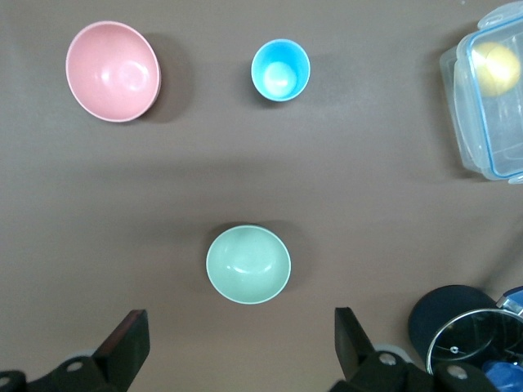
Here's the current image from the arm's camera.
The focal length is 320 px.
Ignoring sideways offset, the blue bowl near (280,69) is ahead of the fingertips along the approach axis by 33.8 cm.
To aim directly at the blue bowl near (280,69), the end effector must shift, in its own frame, up.
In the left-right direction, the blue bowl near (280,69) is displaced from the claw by 4.0 cm right.
